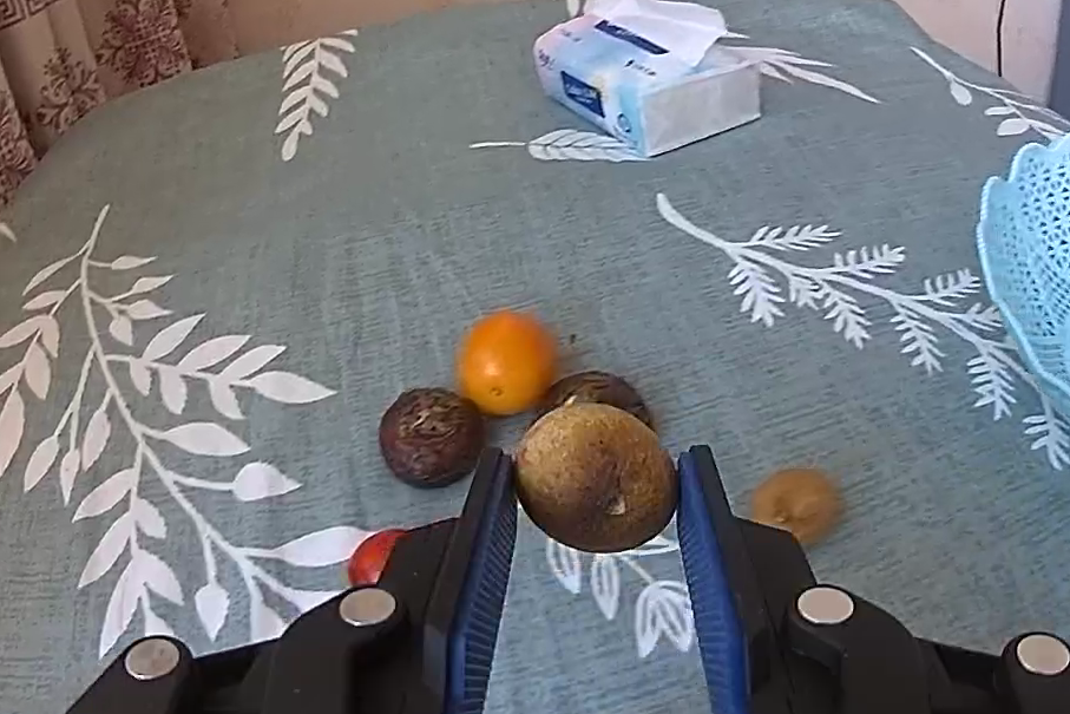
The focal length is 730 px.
If someone assumed the small brown fruit at <592, 471> was exactly as large as the tissue box at <605, 71>, would they underestimate or overestimate the size of the small brown fruit at <592, 471>?
overestimate
If the small brown fruit at <592, 471> and the tissue box at <605, 71> were moved into a crowded drawer, which would need the smaller clear patch, the small brown fruit at <592, 471> or the tissue box at <605, 71>?
the small brown fruit
